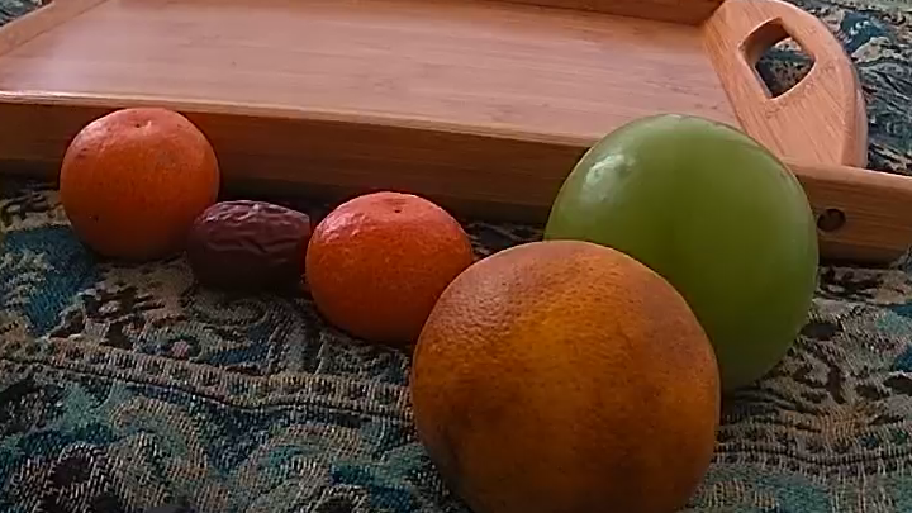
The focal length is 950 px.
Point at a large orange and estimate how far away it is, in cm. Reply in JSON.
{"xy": [564, 370], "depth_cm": 13.0}
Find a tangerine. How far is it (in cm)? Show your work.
Position in the image: (388, 251)
Opposite edges: (333, 325), (427, 200)
Size in pixels = √((427 - 333)² + (325 - 200)²) = 156 px
Actual size ≈ 3.3 cm
Depth = focal length × actual size / size in pixels = 950 × 3.3 / 156 = 20.1 cm
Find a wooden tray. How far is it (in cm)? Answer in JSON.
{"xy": [459, 85], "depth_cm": 33.4}
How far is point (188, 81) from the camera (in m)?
0.322
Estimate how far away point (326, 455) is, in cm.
16.5
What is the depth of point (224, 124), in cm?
24.4
